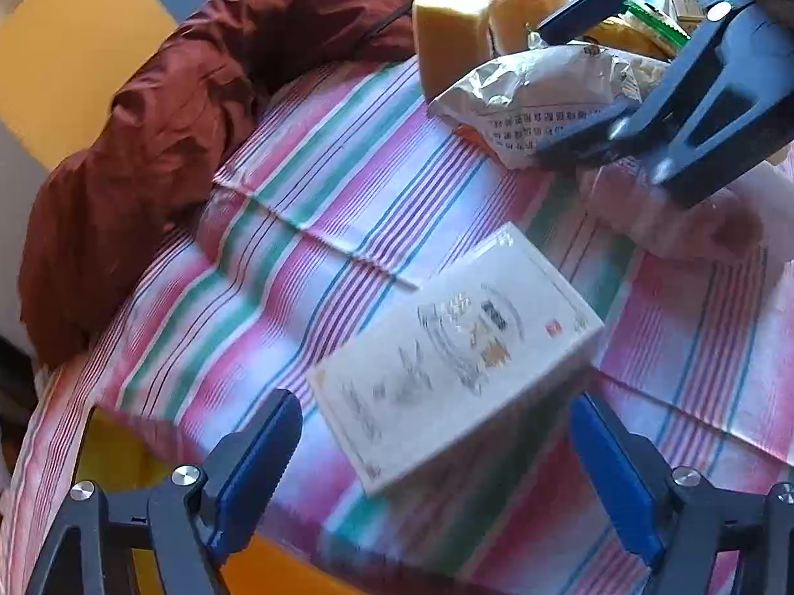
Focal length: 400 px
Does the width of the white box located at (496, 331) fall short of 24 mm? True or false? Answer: false
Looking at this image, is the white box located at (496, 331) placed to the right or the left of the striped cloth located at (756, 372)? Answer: left
